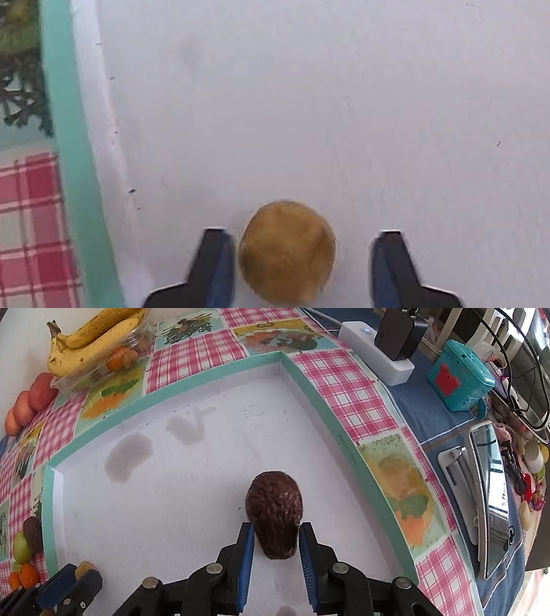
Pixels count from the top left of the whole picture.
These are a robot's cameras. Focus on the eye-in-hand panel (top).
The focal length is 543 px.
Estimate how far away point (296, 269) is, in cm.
12.6
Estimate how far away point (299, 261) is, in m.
0.126
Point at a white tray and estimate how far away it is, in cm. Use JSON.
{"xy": [59, 29], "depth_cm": 13.9}
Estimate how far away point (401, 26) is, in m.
0.168
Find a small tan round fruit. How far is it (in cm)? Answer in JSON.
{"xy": [286, 252], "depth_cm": 12.6}
